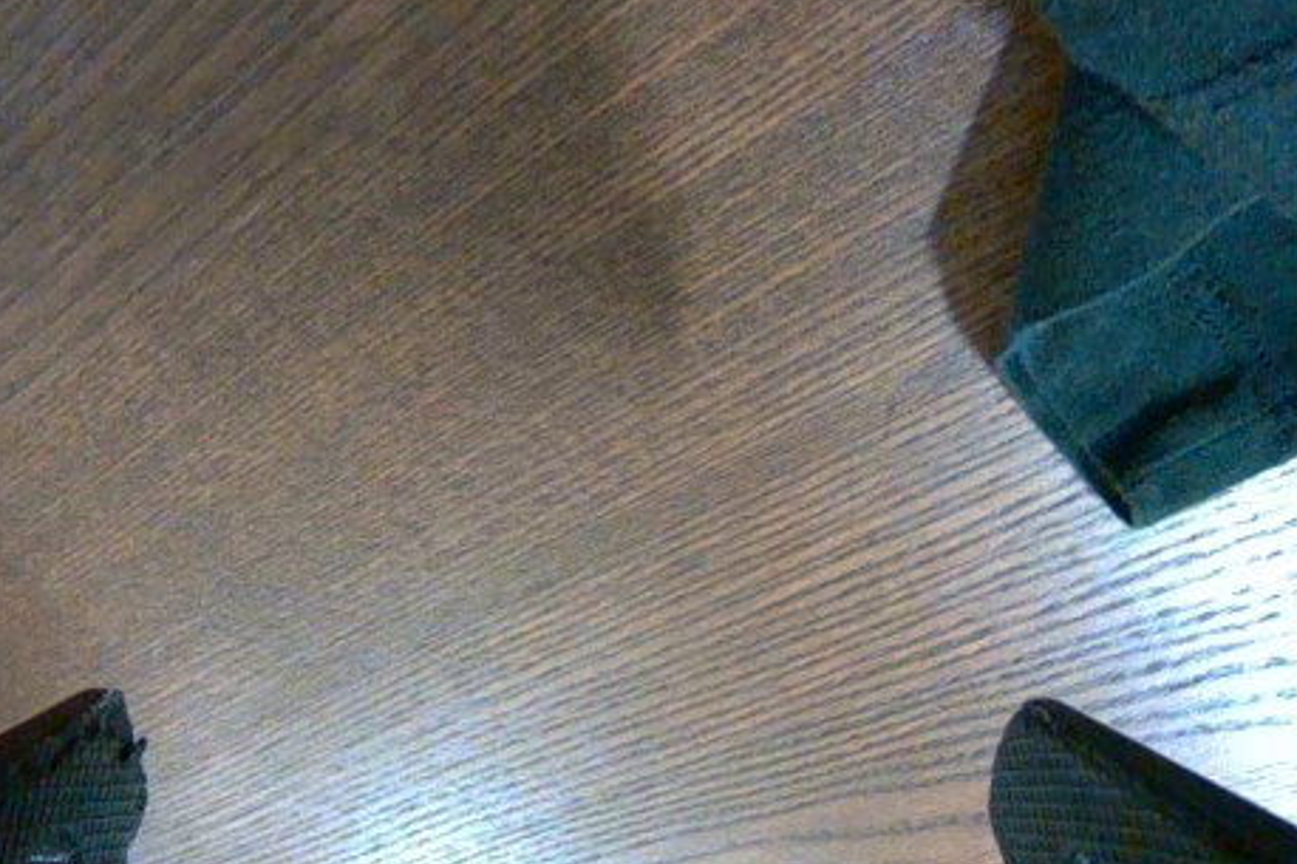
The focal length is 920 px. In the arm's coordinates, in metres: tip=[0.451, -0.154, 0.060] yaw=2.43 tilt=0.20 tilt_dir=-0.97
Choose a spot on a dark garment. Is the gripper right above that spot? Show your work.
Dark garment: at (1250, 281)
Going straight down, the gripper lands at: (641, 472)
Offset right in the image ~ 0.080 m
Offset up in the image ~ 0.039 m
Image right, in the arm's axes = (cos(yaw), sin(yaw)) = (cos(2.43), sin(2.43)) = (-0.757, 0.653)
Image up, in the arm's axes = (-sin(yaw), cos(yaw)) = (-0.653, -0.757)
Move = offset right * image right + offset up * image up = 0.080 * (-0.757, 0.653) + 0.039 * (-0.653, -0.757) = (-0.086, 0.023) m
Goal = tip + move = (0.451, -0.154) + (-0.086, 0.023) = (0.365, -0.131) m
Distance to move = sqrt((-0.086)**2 + 0.023**2) = 0.089 m
Lined up (within 0.02 m)? 0.089 >= 0.02, so no
